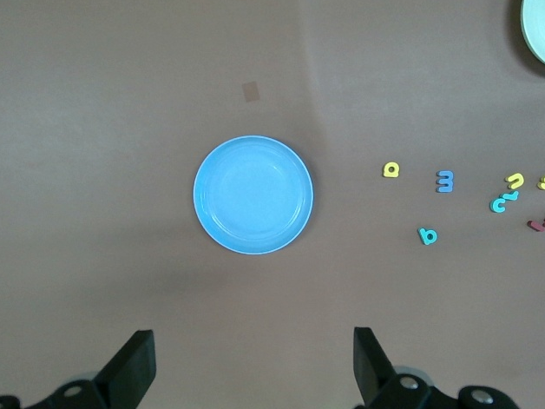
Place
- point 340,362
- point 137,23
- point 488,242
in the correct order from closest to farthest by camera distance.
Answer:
point 137,23, point 488,242, point 340,362

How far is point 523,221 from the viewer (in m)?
0.580

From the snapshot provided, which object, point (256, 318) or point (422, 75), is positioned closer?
point (422, 75)

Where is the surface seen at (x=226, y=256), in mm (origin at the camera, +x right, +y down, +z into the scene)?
(-81, 92, 598)

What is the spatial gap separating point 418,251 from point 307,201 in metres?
0.221

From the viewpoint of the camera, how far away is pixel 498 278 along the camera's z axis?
0.597 m

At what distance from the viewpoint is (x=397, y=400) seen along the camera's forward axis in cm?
9.5

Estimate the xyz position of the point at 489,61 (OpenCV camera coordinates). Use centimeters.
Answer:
(35.4, -23.3, 54.0)

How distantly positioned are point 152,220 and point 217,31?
13.09 inches

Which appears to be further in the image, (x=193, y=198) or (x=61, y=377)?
(x=61, y=377)

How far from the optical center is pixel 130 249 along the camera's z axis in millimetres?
598

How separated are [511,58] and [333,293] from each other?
0.489m

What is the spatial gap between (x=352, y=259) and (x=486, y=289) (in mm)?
254

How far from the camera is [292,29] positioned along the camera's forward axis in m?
0.536

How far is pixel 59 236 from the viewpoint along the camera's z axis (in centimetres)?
59.6

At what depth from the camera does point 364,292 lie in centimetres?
60.5

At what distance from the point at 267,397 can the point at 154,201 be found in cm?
42.8

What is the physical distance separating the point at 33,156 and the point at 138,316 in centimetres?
33.2

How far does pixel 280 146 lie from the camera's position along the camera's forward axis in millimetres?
549

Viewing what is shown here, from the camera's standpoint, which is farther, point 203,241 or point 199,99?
point 203,241

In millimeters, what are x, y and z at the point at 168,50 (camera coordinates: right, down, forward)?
(-167, -248, 544)

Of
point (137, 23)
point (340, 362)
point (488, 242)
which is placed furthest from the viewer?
point (340, 362)

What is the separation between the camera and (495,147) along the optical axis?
56.1cm
